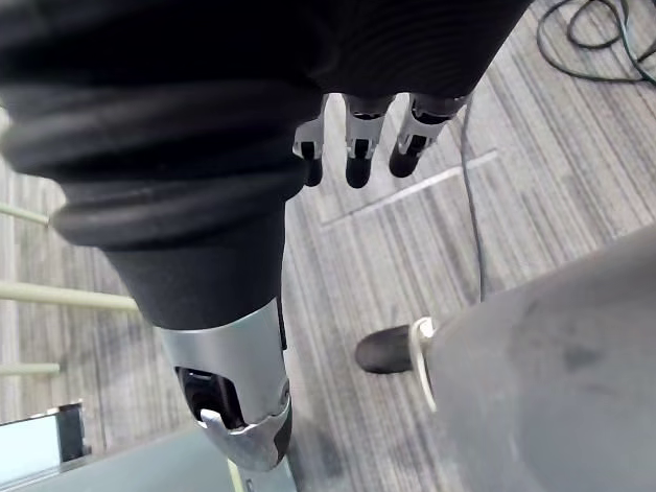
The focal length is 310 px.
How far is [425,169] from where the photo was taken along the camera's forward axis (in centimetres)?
51.6

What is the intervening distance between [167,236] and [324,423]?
0.52m

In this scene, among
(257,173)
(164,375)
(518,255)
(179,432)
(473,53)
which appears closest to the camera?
(257,173)

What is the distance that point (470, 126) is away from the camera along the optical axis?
0.51 metres

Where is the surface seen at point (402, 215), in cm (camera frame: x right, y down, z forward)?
(12.1, -4.9, 51.4)

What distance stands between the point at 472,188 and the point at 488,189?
21mm

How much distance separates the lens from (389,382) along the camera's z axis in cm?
46.9

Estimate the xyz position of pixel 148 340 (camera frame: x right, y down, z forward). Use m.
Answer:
(-0.371, 0.195, 0.639)

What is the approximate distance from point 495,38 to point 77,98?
80 mm

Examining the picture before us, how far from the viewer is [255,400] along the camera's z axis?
0.07 m

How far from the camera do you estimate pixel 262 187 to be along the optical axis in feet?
0.17

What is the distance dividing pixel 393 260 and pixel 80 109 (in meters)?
0.48

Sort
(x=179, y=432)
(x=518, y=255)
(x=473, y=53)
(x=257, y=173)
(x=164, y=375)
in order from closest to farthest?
(x=257, y=173) → (x=473, y=53) → (x=179, y=432) → (x=518, y=255) → (x=164, y=375)

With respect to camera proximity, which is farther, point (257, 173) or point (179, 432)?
point (179, 432)

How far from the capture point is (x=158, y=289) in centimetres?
5.6

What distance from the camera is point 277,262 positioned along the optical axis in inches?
2.62

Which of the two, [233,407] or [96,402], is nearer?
[233,407]

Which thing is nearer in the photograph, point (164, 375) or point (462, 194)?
point (462, 194)

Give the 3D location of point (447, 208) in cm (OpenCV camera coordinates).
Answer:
(18.4, -5.8, 49.1)

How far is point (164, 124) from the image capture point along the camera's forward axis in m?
0.04

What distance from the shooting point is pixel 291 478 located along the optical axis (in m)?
0.47

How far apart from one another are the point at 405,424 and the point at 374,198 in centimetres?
35.1

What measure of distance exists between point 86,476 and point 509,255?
530mm
